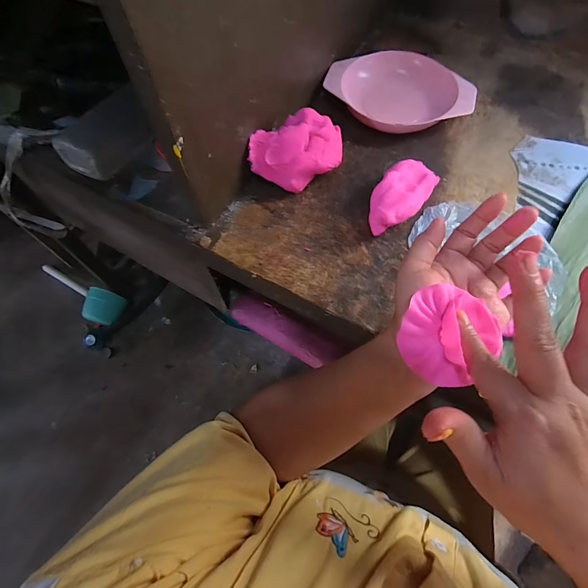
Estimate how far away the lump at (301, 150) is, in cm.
39.5
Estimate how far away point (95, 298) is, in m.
1.194
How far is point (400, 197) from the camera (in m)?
0.363
